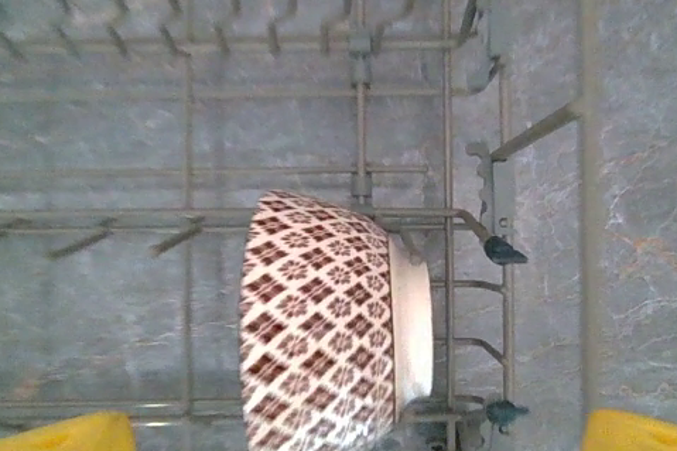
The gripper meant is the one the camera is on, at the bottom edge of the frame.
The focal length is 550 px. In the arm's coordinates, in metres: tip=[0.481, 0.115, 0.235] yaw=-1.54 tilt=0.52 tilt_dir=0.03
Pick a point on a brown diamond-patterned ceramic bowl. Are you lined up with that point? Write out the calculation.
Brown diamond-patterned ceramic bowl: at (322, 355)
Spot straight below the gripper: (359, 356)
Gap right in the picture ≈ -0.011 m
Gap up in the picture ≈ 0.000 m
Picture right, in the arm's axes = (cos(yaw), sin(yaw)) = (cos(-1.54), sin(-1.54)) = (0.031, -1.000)
Picture up, in the arm's axes = (-sin(yaw), cos(yaw)) = (1.000, 0.031)
Move = gap right * picture right + gap up * picture up = -0.011 * (0.031, -1.000) + 0.000 * (1.000, 0.031) = (0.000, 0.011) m
Goal = tip + move = (0.481, 0.115) + (0.000, 0.011) = (0.481, 0.126) m
Distance to move = sqrt(0.000^2 + 0.011^2) = 0.011 m
Lined up (within 0.02 m)? 0.011 < 0.02, so yes
